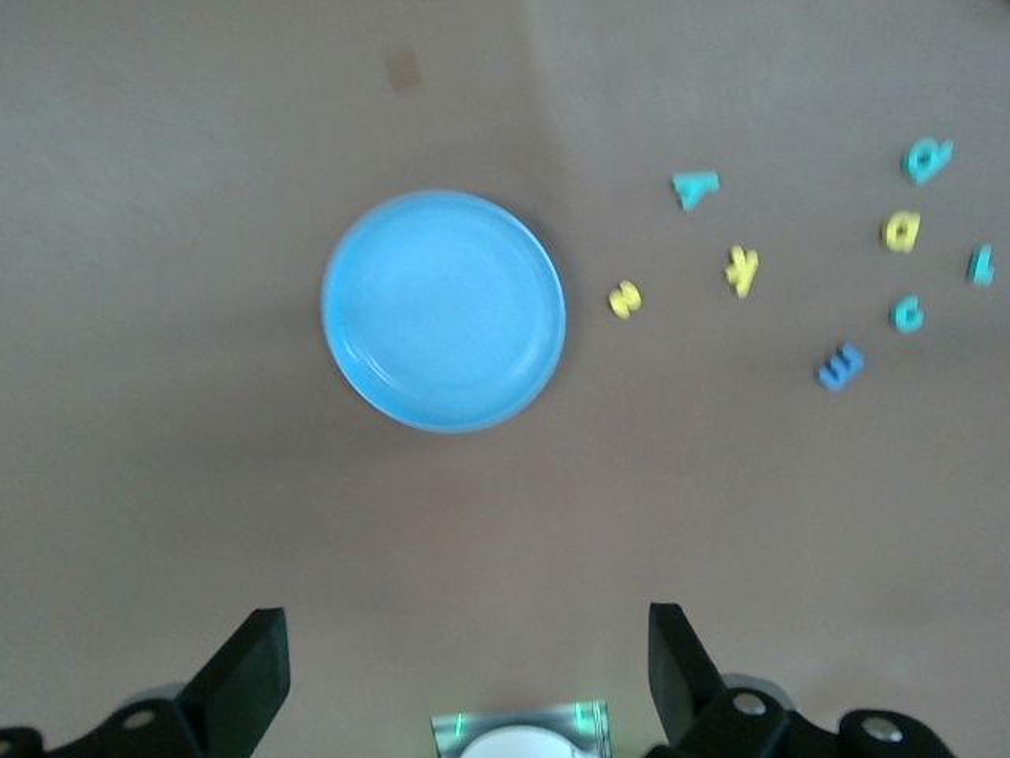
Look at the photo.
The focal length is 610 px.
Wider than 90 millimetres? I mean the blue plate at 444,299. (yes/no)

yes

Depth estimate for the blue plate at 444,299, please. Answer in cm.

about 51.5 centimetres

